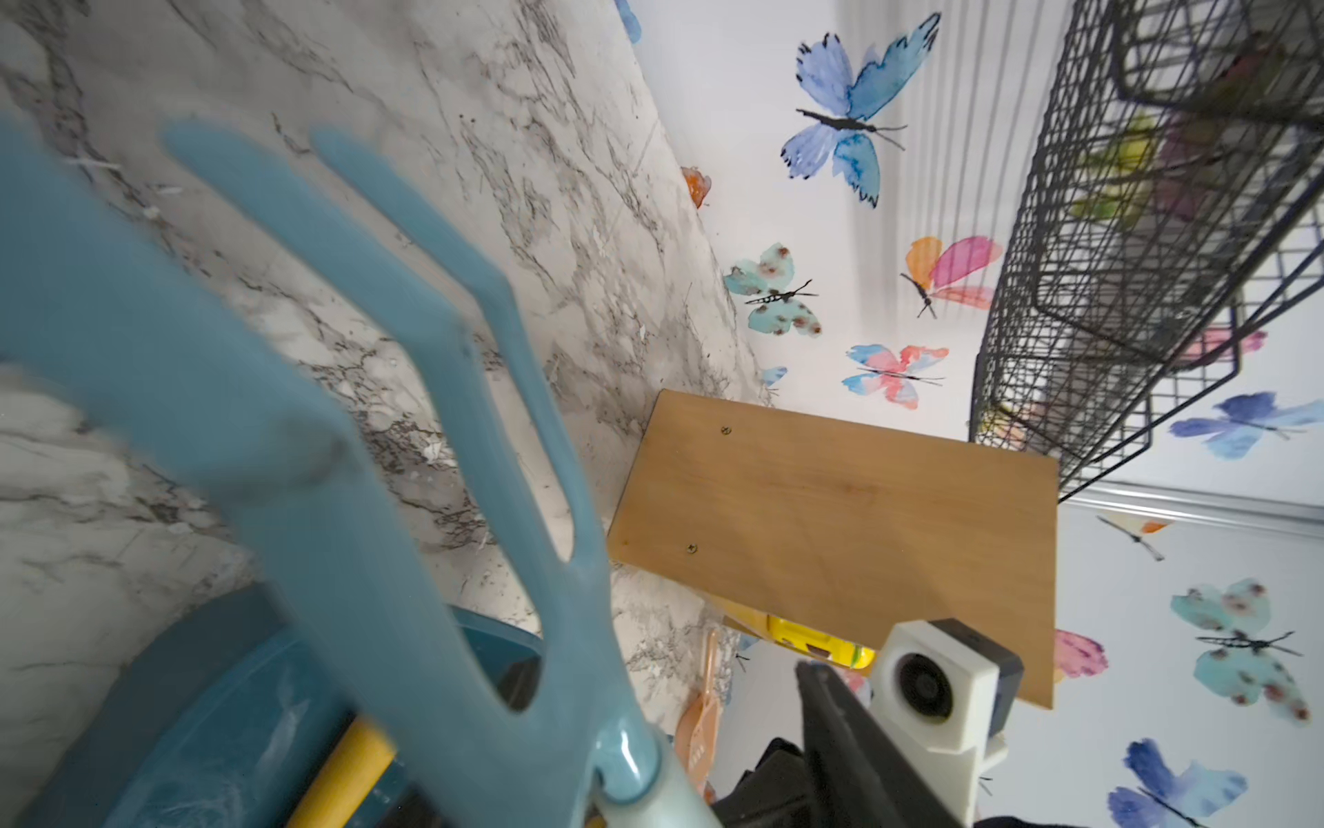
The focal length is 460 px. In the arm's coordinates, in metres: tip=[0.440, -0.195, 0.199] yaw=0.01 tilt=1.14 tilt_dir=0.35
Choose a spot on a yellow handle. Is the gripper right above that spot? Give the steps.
Yellow handle: at (356, 766)
Going straight down, the gripper lands at: (244, 536)
Offset right in the picture ≈ 0.010 m
Offset up in the picture ≈ -0.085 m
Picture right, in the arm's axes = (cos(yaw), sin(yaw)) = (cos(0.01), sin(0.01)) = (1.000, 0.010)
Picture up, in the arm's axes = (-sin(yaw), cos(yaw)) = (-0.010, 1.000)
Move = offset right × picture right + offset up × picture up = 0.010 × (1.000, 0.010) + (-0.085) × (-0.010, 1.000) = (0.011, -0.085) m
Target = tip + move = (0.440, -0.195) + (0.011, -0.085) = (0.451, -0.280) m
Length of the move = √(0.011² + (-0.085)²) = 0.086 m
Lined up (within 0.02 m)? 0.086 ≥ 0.02, so no
